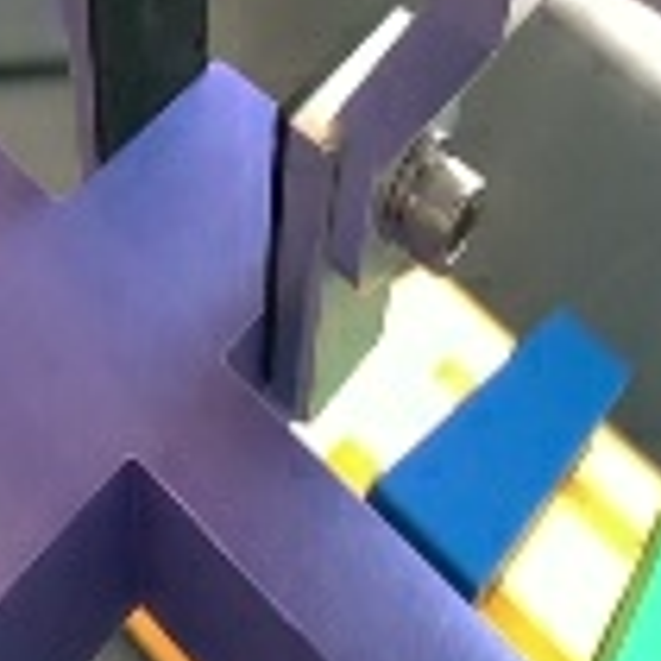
Of the surface at (53, 28) and the surface at (185, 500), nearest the camera position is the surface at (185, 500).
Between the surface at (324, 15) and the surface at (305, 116), the lens is nearest to the surface at (305, 116).
Along the camera's viewing axis, the surface at (406, 569) is 11 cm out.
distance from the surface at (305, 116) to the surface at (324, 15) is roughly 48 cm
The estimated depth of the surface at (387, 399) from the camera is 38 cm.
From the look of it, the surface at (380, 122) is 11 cm from the camera.
